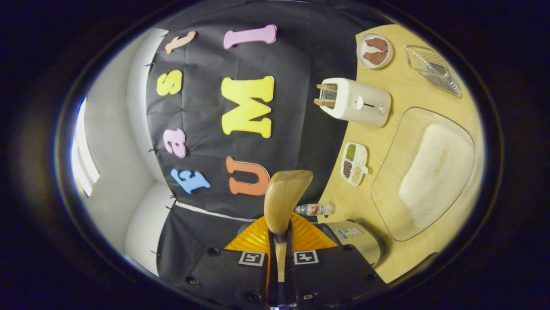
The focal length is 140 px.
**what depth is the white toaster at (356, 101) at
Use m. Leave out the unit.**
0.269

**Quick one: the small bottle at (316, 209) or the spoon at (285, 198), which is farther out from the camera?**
small bottle

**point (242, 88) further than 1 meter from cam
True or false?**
false

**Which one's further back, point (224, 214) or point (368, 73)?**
point (224, 214)

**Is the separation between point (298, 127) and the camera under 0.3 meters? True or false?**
false

